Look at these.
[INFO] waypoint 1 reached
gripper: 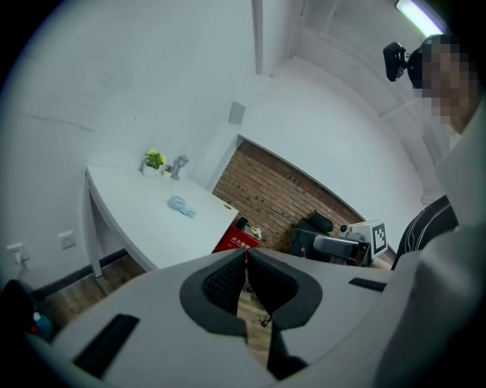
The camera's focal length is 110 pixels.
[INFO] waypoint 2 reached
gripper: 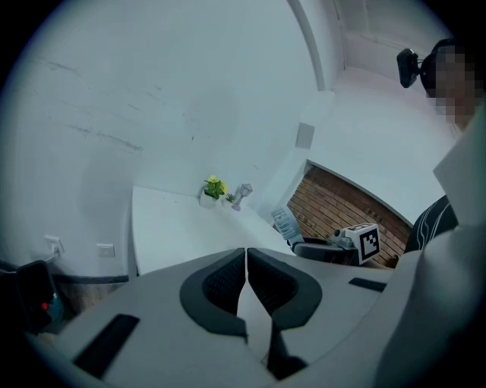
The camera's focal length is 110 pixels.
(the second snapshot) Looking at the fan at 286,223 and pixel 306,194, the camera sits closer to the fan at 286,223.
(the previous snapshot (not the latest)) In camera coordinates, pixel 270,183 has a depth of 132.3 centimetres.
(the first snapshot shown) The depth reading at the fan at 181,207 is 44.4 centimetres.
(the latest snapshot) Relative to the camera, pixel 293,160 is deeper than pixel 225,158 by 41.3 centimetres.
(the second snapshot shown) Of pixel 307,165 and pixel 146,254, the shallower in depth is pixel 146,254.
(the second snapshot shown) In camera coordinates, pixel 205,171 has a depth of 53.9 centimetres.
